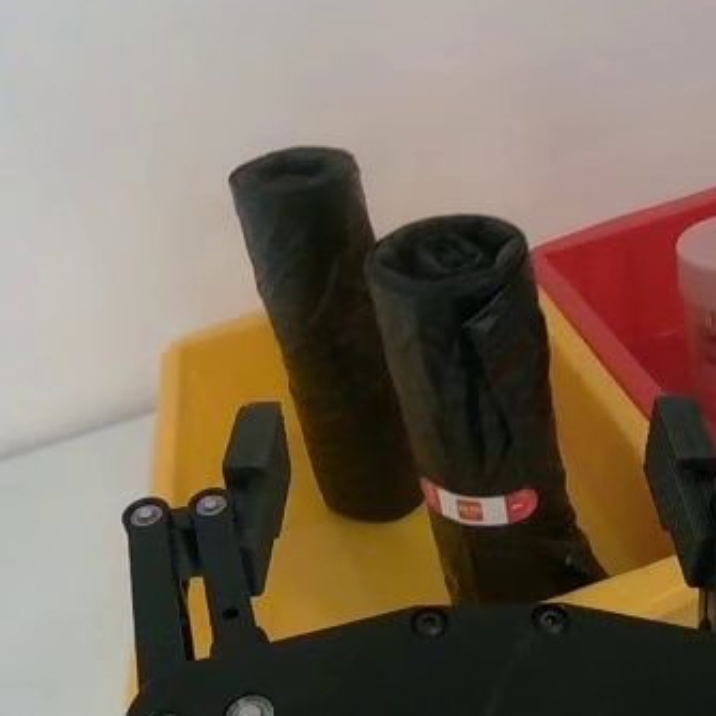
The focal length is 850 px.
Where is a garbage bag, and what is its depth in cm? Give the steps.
Pixel: (486, 385)
Endpoints: (407, 427), (552, 392)
Span in the image = √((552 - 407)² + (427 - 392)²) = 149 px
Real span ≈ 3.9 cm
Depth = focal length · real span / span in the image = 850 · 3.9 / 149 = 22.2 cm
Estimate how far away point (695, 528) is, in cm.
14.9
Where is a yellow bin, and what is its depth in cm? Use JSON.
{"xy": [214, 377], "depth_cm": 40.9}
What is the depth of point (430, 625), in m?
0.115
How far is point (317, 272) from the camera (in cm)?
29.6
